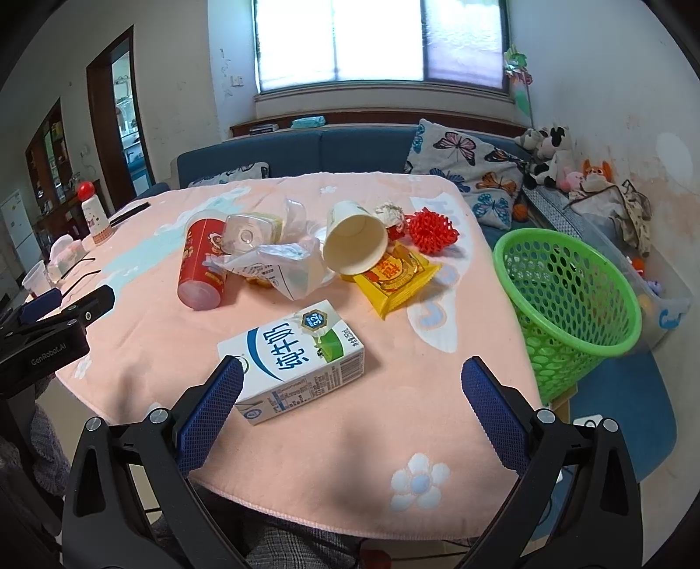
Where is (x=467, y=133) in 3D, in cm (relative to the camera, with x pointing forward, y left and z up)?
(118.9, -61.3, 79.2)

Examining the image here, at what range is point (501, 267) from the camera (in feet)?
1.020

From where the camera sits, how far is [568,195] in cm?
83.6

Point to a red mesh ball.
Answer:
[432, 230]

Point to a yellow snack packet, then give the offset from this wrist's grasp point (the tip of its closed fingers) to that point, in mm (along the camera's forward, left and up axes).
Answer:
(393, 275), offset (161, -42, 44)

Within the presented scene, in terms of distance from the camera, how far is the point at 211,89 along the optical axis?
4.050 ft

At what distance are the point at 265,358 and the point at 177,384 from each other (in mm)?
116

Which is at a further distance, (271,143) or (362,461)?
(271,143)

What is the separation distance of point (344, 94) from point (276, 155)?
0.850 m

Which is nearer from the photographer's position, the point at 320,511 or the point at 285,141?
the point at 320,511

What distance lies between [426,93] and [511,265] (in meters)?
1.810

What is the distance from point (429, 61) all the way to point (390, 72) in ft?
1.072

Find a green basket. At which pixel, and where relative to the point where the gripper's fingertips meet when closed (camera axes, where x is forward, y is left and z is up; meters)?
(569, 298), offset (0.266, -0.417, 0.005)

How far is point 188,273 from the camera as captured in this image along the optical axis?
0.266 metres

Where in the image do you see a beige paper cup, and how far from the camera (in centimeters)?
(354, 242), 29.9 centimeters

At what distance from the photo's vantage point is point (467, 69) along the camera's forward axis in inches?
56.87

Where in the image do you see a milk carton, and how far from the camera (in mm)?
[293, 354], 194 mm

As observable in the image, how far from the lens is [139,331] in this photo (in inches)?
10.46

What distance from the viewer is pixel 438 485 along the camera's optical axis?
144mm

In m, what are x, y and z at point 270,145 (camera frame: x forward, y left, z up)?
(1.334, 0.466, 0.767)

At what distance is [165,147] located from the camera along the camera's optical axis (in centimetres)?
148.9

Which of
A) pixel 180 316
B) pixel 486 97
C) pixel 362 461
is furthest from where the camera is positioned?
pixel 486 97
